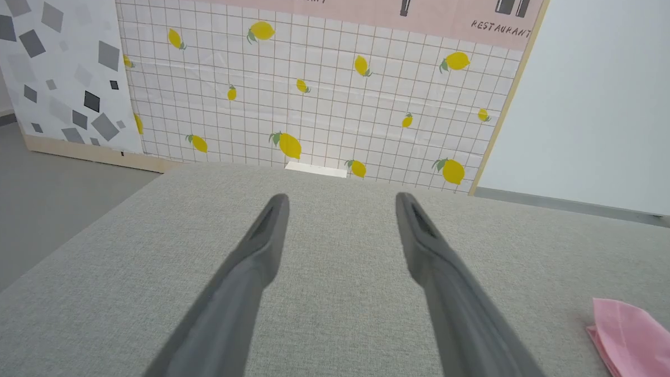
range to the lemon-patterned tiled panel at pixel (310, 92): 896 millimeters
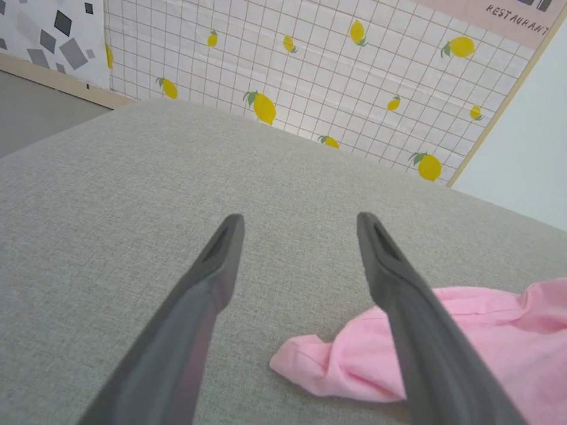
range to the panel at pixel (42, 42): 1003 millimeters
